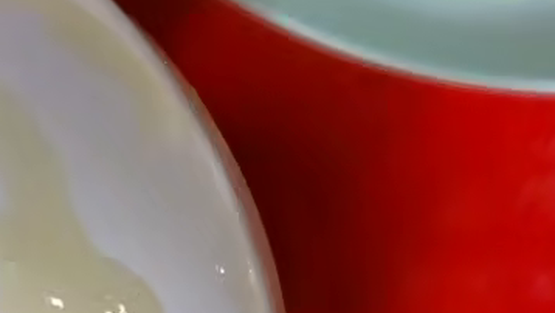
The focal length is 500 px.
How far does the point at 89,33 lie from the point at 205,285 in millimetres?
59

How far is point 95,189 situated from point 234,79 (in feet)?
0.133

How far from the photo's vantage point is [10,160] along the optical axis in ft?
0.391

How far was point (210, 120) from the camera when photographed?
0.341 ft

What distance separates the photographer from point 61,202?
116 millimetres

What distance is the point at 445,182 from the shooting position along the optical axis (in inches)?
3.64

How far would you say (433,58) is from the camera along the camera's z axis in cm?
8.0

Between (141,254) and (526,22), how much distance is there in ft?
0.288

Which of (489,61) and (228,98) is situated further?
(228,98)

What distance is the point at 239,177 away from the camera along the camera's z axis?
0.338ft

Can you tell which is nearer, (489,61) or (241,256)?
(489,61)

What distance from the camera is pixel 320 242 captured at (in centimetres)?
10.1

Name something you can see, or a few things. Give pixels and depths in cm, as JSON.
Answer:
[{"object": "tray floor", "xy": [490, 256], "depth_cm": 9.1}]

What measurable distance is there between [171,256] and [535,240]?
0.239 feet

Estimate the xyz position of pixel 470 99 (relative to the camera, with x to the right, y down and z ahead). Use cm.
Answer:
(3.4, -1.0, 8.9)

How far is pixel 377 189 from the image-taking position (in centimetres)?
9.7

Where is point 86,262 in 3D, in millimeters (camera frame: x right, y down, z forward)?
(-45, 25, 116)
